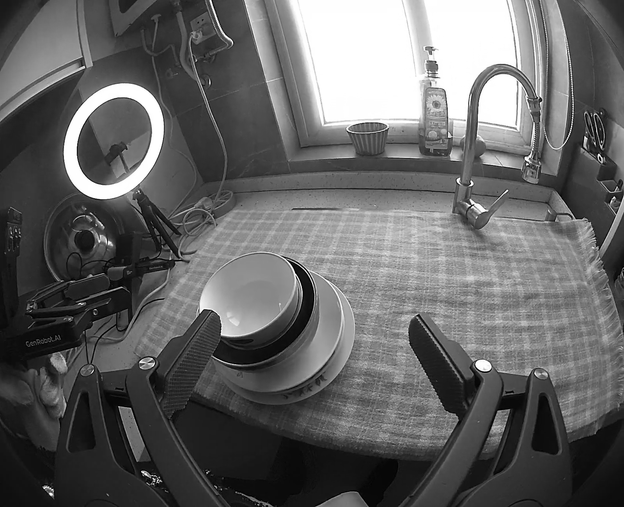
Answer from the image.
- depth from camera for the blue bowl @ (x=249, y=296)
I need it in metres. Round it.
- 0.25 m
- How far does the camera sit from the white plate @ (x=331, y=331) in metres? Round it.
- 0.26 m
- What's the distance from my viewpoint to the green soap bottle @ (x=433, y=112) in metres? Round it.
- 0.45 m
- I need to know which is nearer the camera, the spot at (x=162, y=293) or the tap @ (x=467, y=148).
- the tap @ (x=467, y=148)
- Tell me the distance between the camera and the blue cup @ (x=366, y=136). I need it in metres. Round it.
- 0.54 m
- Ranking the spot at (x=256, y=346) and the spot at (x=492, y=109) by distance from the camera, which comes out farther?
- the spot at (x=492, y=109)
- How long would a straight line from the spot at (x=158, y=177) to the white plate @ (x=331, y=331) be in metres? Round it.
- 0.68 m
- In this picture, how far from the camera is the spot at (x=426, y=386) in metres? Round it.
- 0.23 m
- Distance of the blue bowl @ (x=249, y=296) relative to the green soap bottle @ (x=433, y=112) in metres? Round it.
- 0.55 m
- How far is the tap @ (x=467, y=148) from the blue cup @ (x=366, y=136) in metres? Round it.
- 0.27 m
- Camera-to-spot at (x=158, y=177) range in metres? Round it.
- 0.61 m
